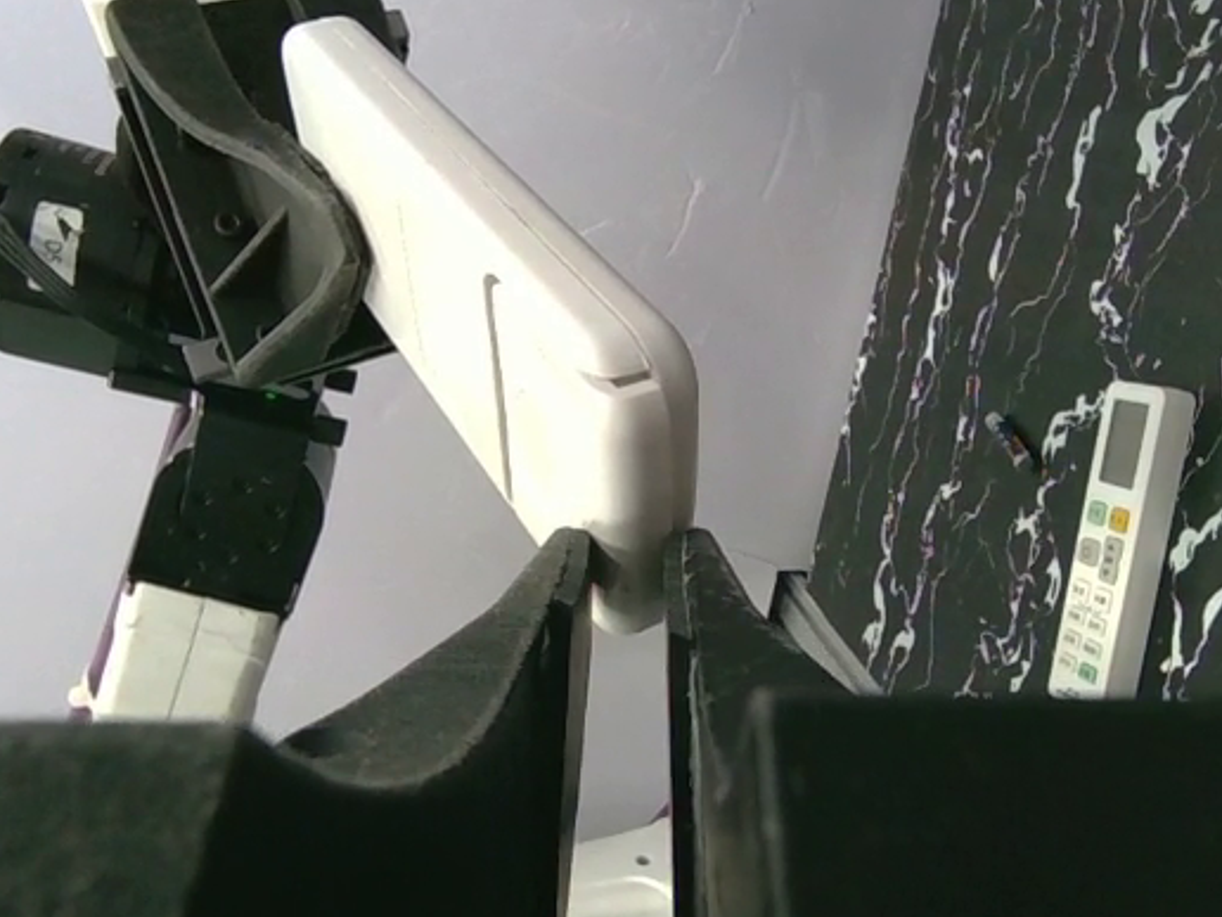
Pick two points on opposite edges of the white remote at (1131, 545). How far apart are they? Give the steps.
Real size ≈ 3.6 cm
Edges: (1078, 534), (1163, 553)
Size in pixels = √((1163 − 1078)² + (553 − 534)²) = 87 px
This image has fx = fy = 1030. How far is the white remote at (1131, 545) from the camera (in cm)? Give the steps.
Distance from the camera = focal length × real size ÷ size in pixels = 1030 × 3.6 ÷ 87 = 42.6 cm
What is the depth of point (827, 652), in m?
0.755
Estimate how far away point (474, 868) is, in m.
0.061
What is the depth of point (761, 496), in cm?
80.5
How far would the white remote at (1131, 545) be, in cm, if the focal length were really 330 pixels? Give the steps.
Distance from the camera = focal length × real size ÷ size in pixels = 330 × 3.6 ÷ 87 = 13.7 cm
